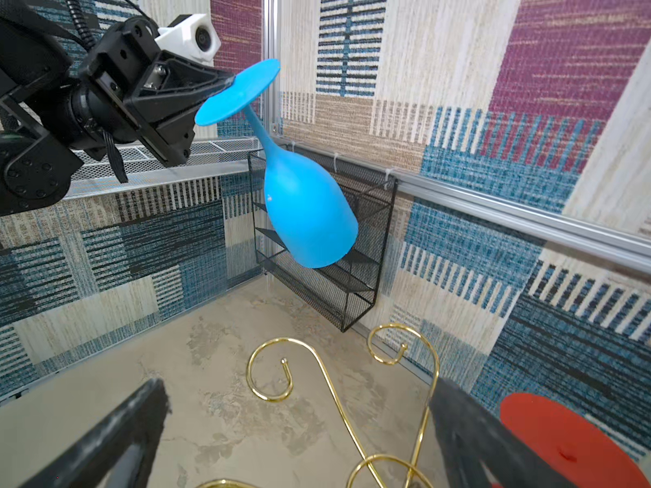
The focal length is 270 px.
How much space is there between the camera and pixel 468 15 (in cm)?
41.8

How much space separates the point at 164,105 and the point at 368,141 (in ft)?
1.460

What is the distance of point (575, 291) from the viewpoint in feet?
1.485

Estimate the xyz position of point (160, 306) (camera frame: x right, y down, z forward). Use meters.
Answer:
(-0.449, 0.158, 0.705)

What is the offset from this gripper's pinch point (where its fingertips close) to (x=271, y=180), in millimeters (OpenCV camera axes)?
(-40, -104, 156)

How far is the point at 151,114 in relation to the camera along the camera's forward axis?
217 millimetres

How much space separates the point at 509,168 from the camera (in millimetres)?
452

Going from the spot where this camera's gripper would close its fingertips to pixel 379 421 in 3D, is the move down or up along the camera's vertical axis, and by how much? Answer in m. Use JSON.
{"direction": "down", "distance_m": 0.261}

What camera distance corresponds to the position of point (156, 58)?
0.228m

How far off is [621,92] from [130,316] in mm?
950

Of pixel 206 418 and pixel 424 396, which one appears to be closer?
pixel 206 418

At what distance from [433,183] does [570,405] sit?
0.411 meters

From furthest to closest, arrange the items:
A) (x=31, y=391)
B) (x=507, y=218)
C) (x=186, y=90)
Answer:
(x=31, y=391)
(x=507, y=218)
(x=186, y=90)

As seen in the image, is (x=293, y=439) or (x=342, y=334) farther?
(x=342, y=334)

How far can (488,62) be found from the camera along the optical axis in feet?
1.387

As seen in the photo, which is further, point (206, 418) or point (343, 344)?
point (343, 344)

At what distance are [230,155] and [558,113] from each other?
1.939 feet

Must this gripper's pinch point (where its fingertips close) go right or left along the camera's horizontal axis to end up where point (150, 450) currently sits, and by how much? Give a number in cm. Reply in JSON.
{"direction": "left", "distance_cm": 4.4}

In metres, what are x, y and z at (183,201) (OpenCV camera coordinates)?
(-0.357, -0.099, 0.655)

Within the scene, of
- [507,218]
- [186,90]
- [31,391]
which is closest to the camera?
[186,90]

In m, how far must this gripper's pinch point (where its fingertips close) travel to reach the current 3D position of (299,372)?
0.546

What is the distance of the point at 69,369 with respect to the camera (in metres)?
0.536

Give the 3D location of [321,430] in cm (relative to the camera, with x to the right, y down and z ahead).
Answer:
(-1.1, 31.6, 50.2)

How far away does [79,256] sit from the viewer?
52.6 centimetres

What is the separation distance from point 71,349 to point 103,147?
562 millimetres

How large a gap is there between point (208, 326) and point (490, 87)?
2.345 ft

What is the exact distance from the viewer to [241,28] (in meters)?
0.613
